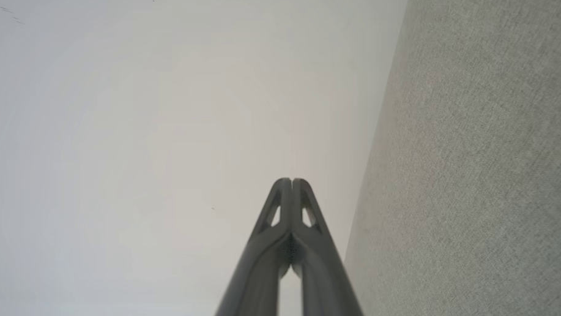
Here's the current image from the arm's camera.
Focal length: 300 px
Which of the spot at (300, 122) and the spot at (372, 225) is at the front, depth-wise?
The spot at (372, 225) is closer to the camera.
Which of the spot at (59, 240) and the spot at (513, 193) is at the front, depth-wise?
The spot at (513, 193) is closer to the camera.
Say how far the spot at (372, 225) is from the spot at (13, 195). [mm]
approx 790mm
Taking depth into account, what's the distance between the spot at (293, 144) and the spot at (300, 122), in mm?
Close to 50mm.
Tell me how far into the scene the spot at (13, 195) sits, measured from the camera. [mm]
It's 694mm away.
